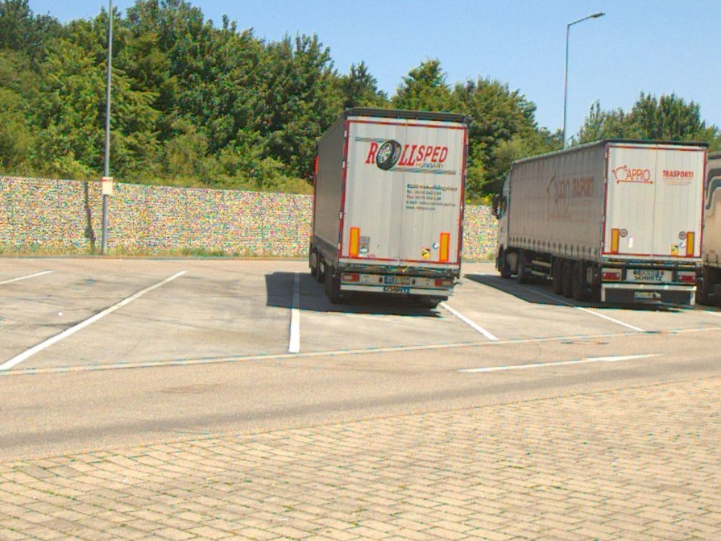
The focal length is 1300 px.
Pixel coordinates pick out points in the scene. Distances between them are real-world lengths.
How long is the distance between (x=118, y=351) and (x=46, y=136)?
3316 centimetres

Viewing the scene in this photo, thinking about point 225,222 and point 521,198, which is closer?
point 521,198

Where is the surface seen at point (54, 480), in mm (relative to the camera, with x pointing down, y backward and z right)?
(1156, -7515, -1775)

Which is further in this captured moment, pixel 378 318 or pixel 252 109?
pixel 252 109

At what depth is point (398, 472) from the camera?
815 centimetres

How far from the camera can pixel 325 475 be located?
792 centimetres

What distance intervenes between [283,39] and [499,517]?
5814cm

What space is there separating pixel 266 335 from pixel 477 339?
377cm

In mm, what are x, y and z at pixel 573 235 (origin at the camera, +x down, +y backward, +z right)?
(-902, -35667, 5792)

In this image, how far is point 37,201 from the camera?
46441mm

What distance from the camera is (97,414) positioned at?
37.0 ft

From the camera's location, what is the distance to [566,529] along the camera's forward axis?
6602 mm

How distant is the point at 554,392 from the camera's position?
13.2m

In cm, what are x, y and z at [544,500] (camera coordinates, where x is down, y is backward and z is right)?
(126, -753, 106)

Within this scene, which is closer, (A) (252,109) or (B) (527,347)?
(B) (527,347)

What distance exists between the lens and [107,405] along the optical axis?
12.1 metres

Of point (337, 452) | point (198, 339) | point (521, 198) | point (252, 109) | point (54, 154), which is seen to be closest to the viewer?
point (337, 452)

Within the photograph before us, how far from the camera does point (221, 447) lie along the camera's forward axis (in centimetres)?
870

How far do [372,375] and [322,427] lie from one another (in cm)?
576

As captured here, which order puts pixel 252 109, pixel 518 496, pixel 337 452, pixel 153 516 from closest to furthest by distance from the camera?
pixel 153 516 → pixel 518 496 → pixel 337 452 → pixel 252 109

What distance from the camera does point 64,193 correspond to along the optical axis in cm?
4724

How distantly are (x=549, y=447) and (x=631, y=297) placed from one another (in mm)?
23910

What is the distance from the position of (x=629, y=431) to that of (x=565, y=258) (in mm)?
27323
